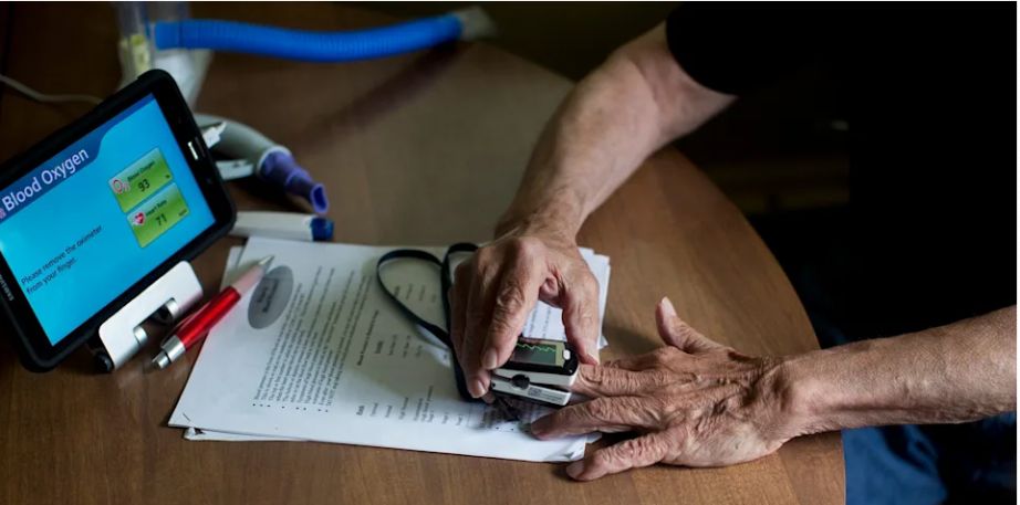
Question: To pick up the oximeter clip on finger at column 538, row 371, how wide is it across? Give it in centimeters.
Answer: 4.3

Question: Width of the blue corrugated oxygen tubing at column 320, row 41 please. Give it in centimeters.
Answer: 2.3

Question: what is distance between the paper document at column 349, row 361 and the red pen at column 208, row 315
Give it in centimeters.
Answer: 10.9

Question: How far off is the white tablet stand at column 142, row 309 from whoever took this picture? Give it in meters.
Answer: 1.069

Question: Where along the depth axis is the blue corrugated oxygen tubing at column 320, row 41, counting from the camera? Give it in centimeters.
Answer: 132.0

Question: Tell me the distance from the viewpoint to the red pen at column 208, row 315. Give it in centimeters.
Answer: 108.3

